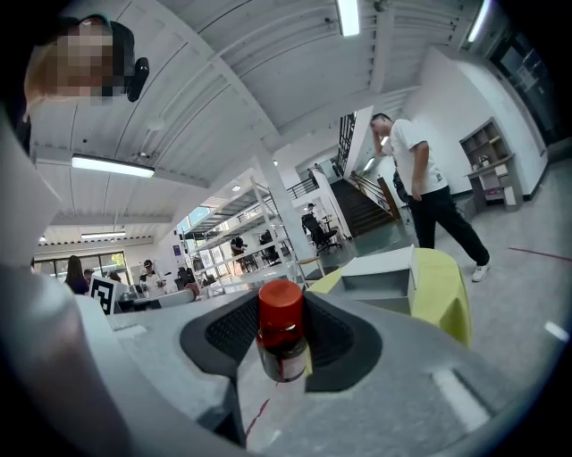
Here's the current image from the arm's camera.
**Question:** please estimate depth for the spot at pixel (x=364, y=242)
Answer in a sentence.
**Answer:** It's 8 feet away.

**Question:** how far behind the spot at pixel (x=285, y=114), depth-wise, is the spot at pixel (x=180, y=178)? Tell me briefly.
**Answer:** About 1 foot further away.

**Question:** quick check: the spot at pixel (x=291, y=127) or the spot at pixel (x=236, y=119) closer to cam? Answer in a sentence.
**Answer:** Pretty sure it's the spot at pixel (x=236, y=119).

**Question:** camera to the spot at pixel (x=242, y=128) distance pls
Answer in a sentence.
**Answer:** I'd say 6 feet.

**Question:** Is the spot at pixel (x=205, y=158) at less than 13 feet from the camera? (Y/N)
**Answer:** Y.

